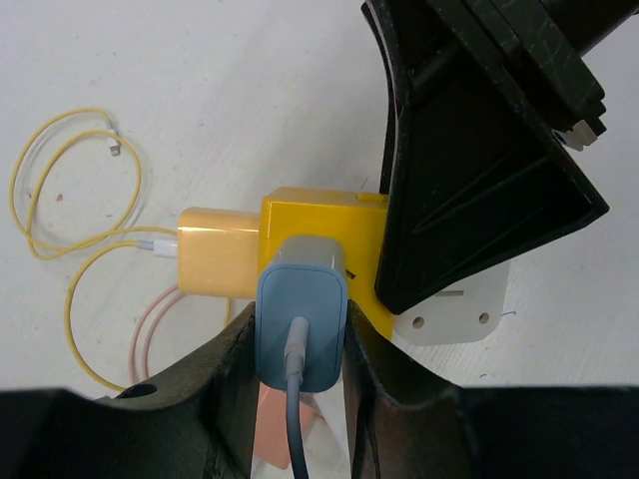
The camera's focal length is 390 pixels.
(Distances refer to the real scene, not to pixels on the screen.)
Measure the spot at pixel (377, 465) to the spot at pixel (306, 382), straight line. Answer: 0.049 m
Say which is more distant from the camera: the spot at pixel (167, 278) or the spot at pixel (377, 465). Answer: the spot at pixel (167, 278)
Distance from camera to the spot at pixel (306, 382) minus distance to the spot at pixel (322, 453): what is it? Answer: -0.156 m
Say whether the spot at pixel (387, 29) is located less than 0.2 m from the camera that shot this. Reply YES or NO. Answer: YES
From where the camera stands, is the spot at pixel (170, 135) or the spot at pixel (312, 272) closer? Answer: the spot at pixel (312, 272)
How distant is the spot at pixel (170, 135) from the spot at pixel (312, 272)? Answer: 0.269 m
